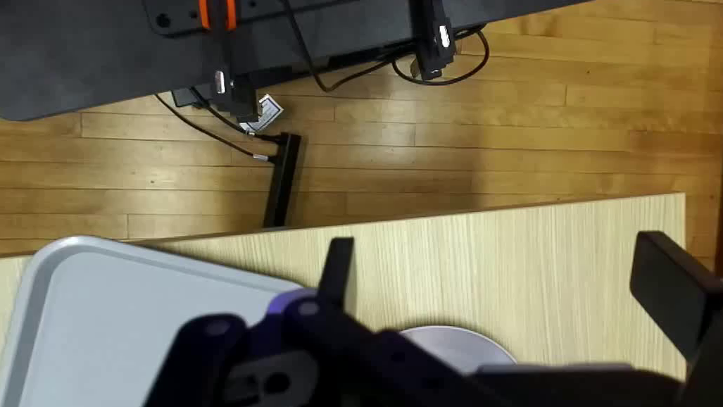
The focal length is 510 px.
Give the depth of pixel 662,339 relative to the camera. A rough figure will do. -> 63 cm
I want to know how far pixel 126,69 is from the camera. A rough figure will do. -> 55 cm
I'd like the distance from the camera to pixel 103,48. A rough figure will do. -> 55 cm
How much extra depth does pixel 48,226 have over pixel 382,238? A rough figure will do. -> 66 cm
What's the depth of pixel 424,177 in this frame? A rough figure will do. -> 132 cm
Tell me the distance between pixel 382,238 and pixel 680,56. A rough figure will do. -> 121 cm
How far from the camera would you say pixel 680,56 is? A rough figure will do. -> 133 cm
